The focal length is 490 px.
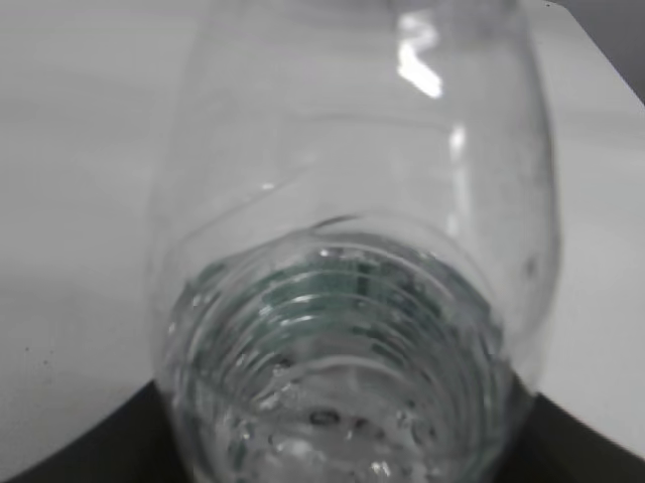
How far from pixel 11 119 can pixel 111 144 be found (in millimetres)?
54

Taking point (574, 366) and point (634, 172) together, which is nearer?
point (574, 366)

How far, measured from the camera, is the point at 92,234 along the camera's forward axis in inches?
7.61

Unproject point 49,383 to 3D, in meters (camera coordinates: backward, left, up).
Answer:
(-0.149, 0.081, -0.047)

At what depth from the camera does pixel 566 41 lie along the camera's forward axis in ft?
1.174

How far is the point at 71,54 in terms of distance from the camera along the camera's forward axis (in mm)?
291

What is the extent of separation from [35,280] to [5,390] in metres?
0.042

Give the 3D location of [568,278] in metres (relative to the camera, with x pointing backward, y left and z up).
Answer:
(-0.196, -0.096, -0.021)

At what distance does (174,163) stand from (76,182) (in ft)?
0.160

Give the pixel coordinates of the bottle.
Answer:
(343, 302)

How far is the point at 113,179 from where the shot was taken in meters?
0.217

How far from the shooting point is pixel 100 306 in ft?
0.558

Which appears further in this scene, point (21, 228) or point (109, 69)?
point (109, 69)

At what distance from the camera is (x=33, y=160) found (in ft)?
0.727

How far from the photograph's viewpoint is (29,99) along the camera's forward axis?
0.838ft

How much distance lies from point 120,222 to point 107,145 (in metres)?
0.054

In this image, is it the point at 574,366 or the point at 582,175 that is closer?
the point at 574,366

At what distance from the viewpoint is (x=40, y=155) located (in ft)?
0.736
